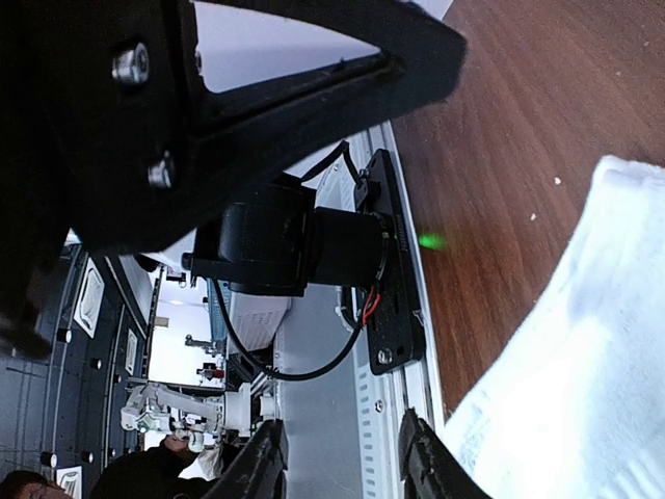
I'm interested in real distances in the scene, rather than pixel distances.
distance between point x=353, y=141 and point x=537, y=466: 0.37 m
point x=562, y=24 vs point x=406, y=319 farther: point x=406, y=319
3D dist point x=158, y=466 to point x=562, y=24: 1.15 m
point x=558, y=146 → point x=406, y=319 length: 0.15 m
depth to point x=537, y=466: 0.11 m
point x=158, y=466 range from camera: 0.77 m
